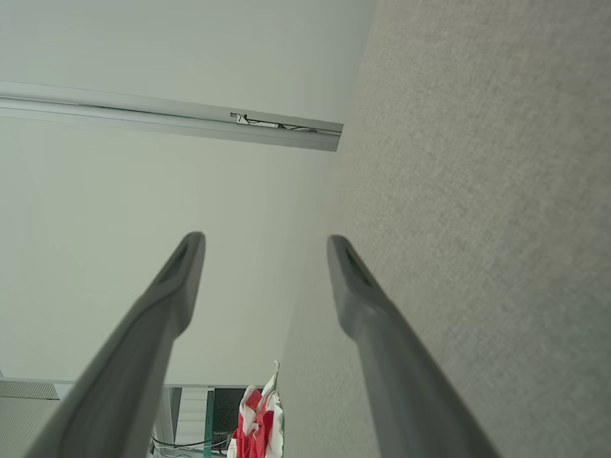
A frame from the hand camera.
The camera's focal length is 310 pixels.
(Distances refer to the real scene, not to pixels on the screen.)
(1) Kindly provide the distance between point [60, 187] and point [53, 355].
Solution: Around 69.1 cm, point to point.
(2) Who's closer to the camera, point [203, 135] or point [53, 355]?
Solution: Point [203, 135] is nearer.
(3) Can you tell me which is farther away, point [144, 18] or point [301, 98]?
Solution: Point [301, 98] is farther.
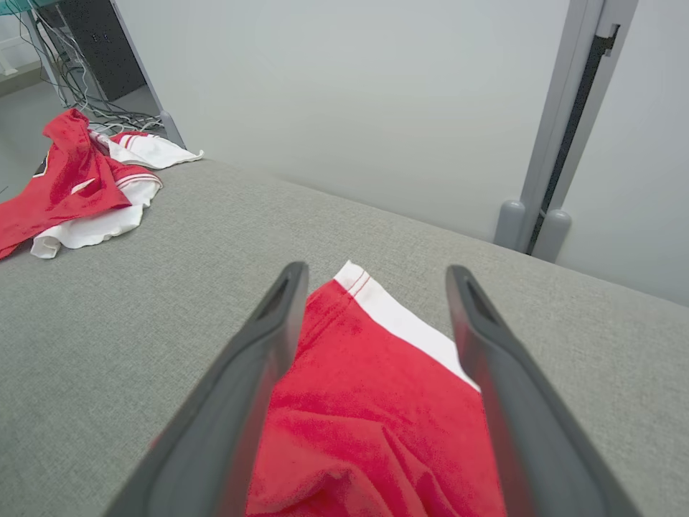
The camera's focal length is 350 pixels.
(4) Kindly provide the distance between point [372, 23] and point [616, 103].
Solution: Around 35.7 cm, point to point.
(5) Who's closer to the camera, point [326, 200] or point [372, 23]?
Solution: Point [326, 200] is nearer.
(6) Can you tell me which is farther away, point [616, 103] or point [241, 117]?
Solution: Point [241, 117] is farther.
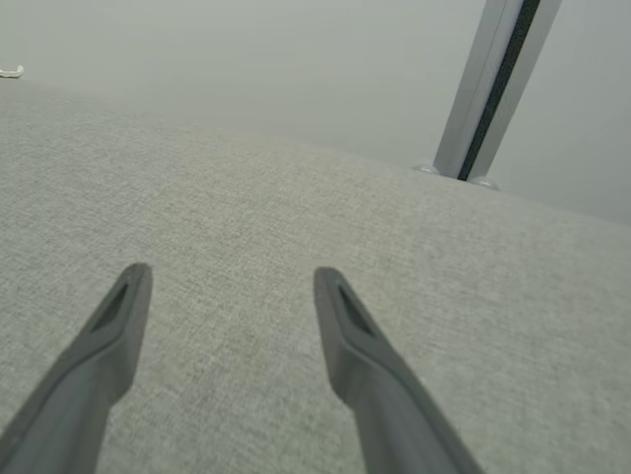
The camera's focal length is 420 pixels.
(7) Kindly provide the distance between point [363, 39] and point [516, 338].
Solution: Around 45.1 cm, point to point.
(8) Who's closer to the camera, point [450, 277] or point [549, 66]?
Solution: Point [450, 277] is nearer.
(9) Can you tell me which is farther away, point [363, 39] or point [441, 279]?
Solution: Point [363, 39] is farther.
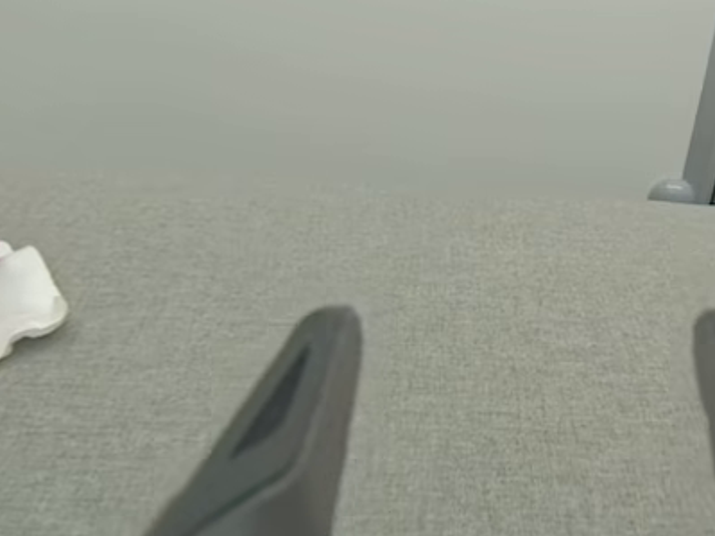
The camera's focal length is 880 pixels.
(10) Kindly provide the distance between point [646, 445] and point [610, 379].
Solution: Around 3.3 cm, point to point.
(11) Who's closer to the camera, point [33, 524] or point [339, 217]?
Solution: Point [33, 524] is nearer.
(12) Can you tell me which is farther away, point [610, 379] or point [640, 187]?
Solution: Point [640, 187] is farther.
